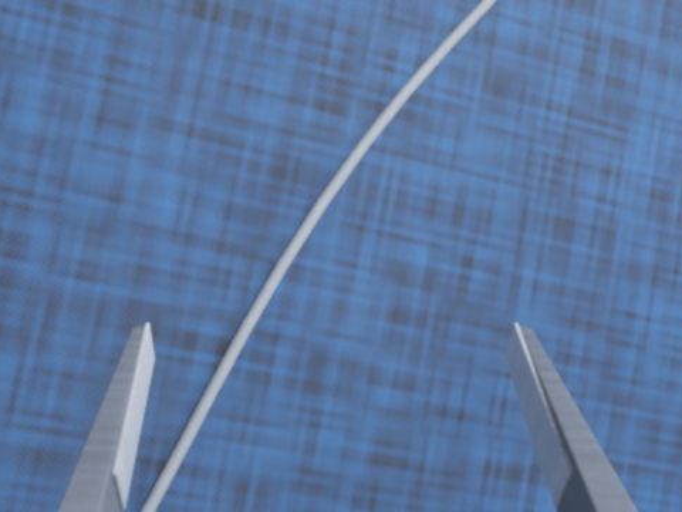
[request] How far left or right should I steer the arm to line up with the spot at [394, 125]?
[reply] Maybe 3.1 cm to the right.
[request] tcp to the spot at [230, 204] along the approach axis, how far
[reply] Still 10.5 cm.
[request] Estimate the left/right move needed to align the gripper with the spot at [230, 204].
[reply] 2.9 cm to the left.
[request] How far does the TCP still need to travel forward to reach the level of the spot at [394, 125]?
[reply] The spot at [394, 125] is 13.5 cm ahead.
